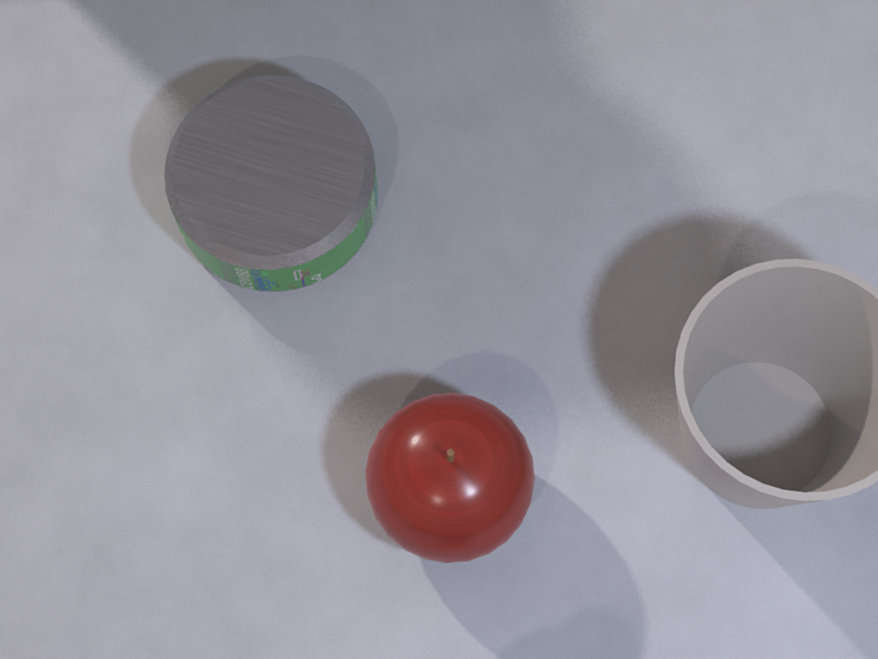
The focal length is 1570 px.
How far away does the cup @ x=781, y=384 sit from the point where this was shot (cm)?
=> 63.4 cm
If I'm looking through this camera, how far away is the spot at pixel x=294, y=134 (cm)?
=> 63.5 cm
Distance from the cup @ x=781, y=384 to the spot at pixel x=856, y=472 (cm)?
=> 7.0 cm
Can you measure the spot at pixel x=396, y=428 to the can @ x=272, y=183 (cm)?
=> 11.7 cm
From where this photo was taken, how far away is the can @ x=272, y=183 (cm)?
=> 62.8 cm
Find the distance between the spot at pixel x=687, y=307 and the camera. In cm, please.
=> 64.8 cm
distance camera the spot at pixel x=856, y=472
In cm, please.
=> 57.2 cm
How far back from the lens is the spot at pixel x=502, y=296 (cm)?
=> 65.0 cm
